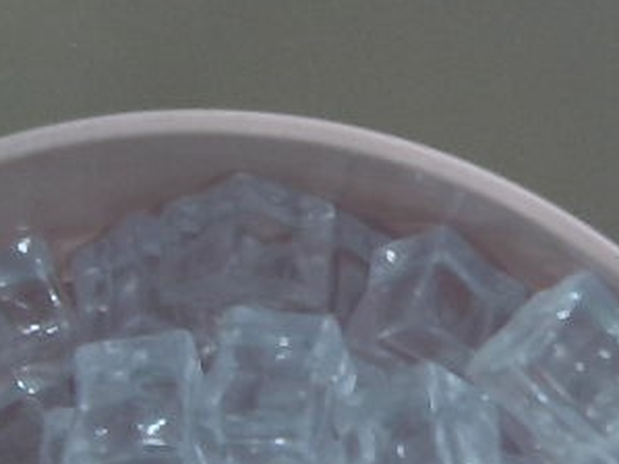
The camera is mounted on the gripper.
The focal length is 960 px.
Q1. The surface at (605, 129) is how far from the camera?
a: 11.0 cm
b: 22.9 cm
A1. b

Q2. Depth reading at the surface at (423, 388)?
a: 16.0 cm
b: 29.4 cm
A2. a

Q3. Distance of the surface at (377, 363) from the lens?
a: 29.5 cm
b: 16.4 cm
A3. b

